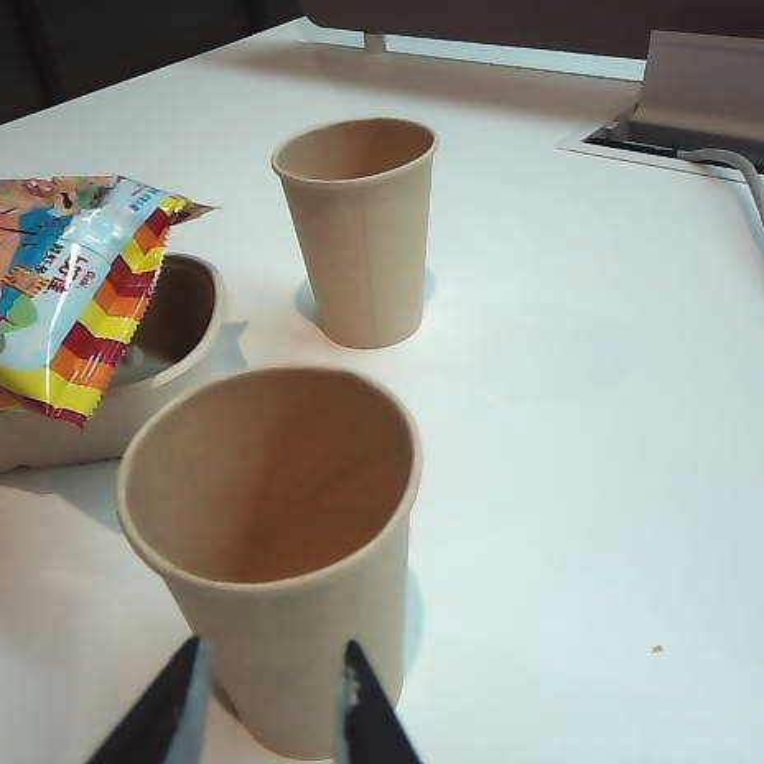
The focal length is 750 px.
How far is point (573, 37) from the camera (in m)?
0.639
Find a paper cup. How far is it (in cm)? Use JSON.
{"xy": [269, 484], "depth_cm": 22.7}
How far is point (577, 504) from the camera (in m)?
0.278
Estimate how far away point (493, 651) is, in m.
0.235
